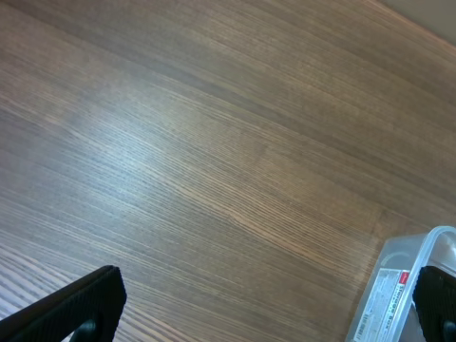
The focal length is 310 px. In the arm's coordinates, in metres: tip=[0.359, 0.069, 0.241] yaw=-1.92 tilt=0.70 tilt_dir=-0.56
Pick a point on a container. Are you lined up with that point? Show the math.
Container: pixel (401, 265)
Where the gripper would land if it went straight down: (230, 254)
Gap right in the picture: about 0.164 m
Gap up in the picture: about -0.008 m
Picture right, in the arm's axes = (cos(yaw), sin(yaw)) = (cos(-1.92), sin(-1.92)) = (-0.342, -0.940)
Picture up, in the arm's axes = (-sin(yaw), cos(yaw)) = (0.940, -0.342)
Move = gap right * picture right + gap up * picture up = 0.164 * (-0.342, -0.940) + (-0.008) * (0.940, -0.342) = (-0.064, -0.151) m
Target = tip + move = (0.359, 0.069) + (-0.064, -0.151) = (0.295, -0.082) m
Length of the move = sqrt((-0.064)^2 + (-0.151)^2) = 0.164 m
Lined up (within 0.02 m)? 0.164 >= 0.02, so no
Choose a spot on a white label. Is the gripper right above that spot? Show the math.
White label: pixel (384, 295)
Where the gripper would land if it went straight down: (230, 254)
Gap right in the picture: about 0.150 m
Gap up in the picture: about -0.038 m
Picture right, in the arm's axes = (cos(yaw), sin(yaw)) = (cos(-1.92), sin(-1.92)) = (-0.342, -0.940)
Picture up, in the arm's axes = (-sin(yaw), cos(yaw)) = (0.940, -0.342)
Move = gap right * picture right + gap up * picture up = 0.150 * (-0.342, -0.940) + (-0.038) * (0.940, -0.342) = (-0.087, -0.128) m
Target = tip + move = (0.359, 0.069) + (-0.087, -0.128) = (0.272, -0.059) m
Length of the move = sqrt((-0.087)^2 + (-0.128)^2) = 0.155 m
Lined up (within 0.02 m)? 0.155 >= 0.02, so no
